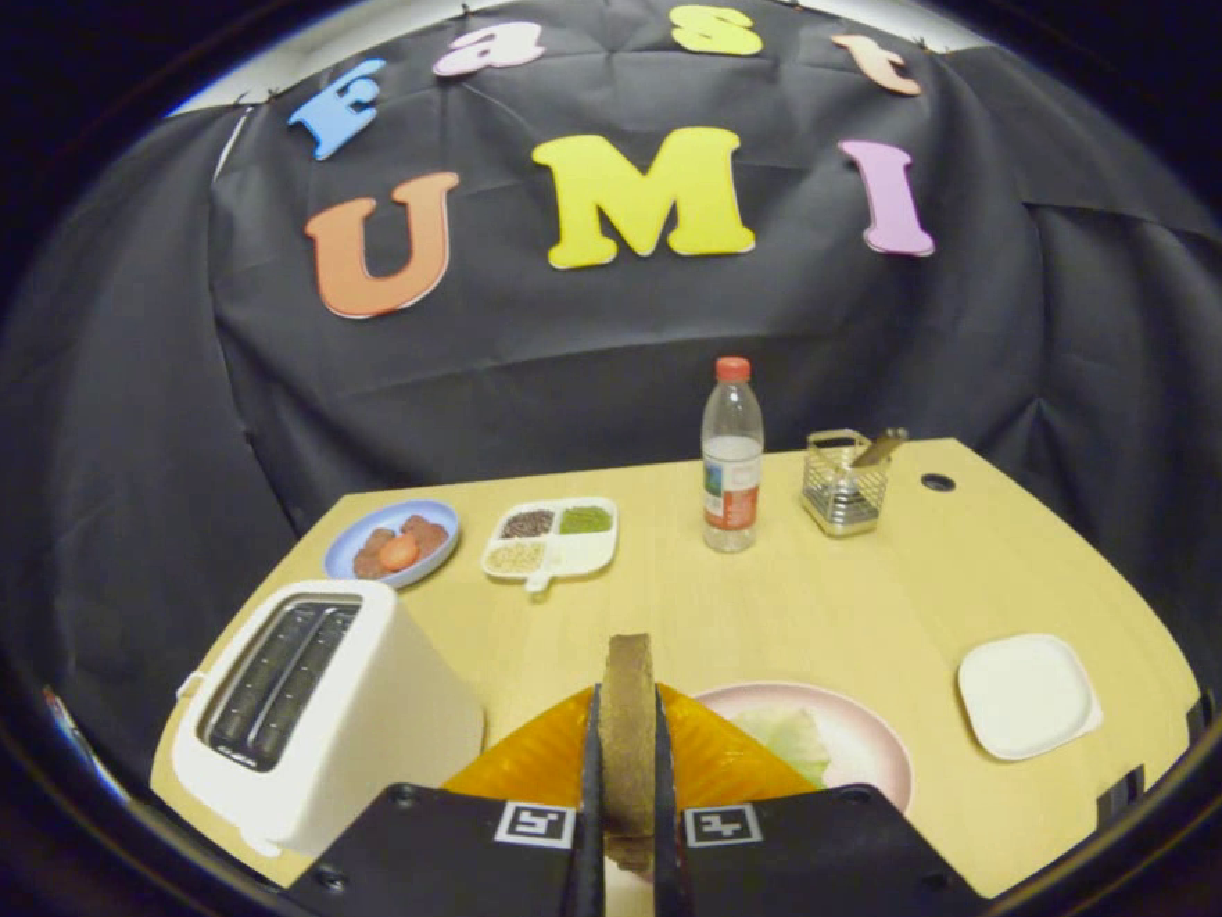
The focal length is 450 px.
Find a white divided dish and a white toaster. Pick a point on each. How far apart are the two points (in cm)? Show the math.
White divided dish: pixel (552, 538), depth ≈ 52.5 cm
White toaster: pixel (341, 710), depth ≈ 14.4 cm
Difference across the image ≈ 5.9 cm
Depth difference = 52.5 − 14.4 = 38.1 cm
Distance = √(difference across the image² + depth difference²) = √(5.9² + 38.1²) = 38.6 cm
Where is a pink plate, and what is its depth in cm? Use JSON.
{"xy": [875, 767], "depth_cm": 21.4}
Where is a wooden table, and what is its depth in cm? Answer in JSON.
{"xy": [798, 606], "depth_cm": 40.5}
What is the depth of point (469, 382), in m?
0.73
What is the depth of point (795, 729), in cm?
26.4
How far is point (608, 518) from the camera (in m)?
0.56
